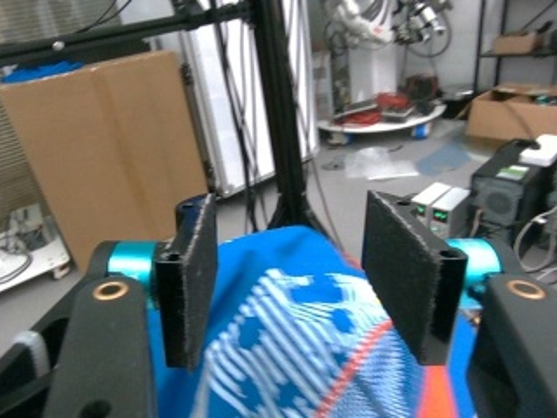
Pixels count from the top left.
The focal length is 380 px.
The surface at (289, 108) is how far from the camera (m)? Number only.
1.274
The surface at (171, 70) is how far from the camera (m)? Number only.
1.693
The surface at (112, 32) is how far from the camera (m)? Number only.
0.932
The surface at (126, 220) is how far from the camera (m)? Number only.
1.730
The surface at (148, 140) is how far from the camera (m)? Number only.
1.698
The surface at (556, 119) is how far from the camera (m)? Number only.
2.021
